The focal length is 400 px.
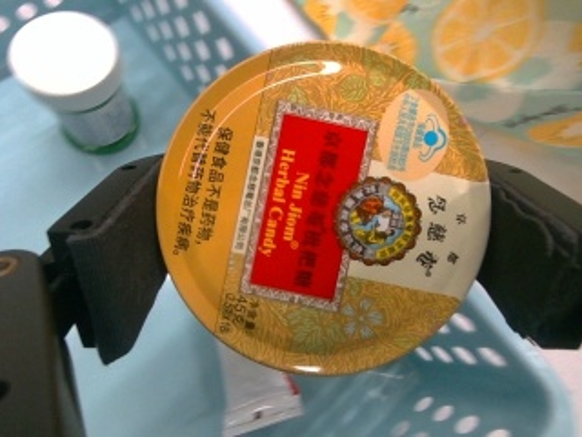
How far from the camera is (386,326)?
0.246 ft

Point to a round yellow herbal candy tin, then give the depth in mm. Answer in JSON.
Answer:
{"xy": [322, 204], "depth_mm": 74}

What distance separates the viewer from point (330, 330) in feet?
0.25

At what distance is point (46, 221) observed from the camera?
7.51 inches

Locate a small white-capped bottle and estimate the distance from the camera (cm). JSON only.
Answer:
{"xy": [71, 68], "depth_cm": 15.6}

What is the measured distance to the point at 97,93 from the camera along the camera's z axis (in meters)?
0.16

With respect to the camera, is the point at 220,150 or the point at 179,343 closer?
the point at 220,150

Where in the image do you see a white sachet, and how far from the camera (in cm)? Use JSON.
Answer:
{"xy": [259, 405], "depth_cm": 16.6}

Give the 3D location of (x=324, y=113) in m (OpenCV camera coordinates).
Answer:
(0.006, -0.020, 0.074)

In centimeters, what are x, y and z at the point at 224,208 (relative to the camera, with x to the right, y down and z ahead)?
(-1.2, -0.2, 7.4)

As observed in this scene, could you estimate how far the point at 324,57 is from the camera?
7.4 cm

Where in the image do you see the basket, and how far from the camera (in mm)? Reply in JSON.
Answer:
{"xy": [468, 383], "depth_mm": 154}

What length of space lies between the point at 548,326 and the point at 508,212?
0.02m

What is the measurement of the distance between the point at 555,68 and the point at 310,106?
6.82 inches

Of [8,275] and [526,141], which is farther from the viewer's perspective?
[526,141]

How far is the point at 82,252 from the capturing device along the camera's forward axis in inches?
2.38

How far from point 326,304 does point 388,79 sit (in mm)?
44

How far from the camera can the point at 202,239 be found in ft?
0.24

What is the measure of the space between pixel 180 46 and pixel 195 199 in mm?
143

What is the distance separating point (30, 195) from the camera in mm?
193
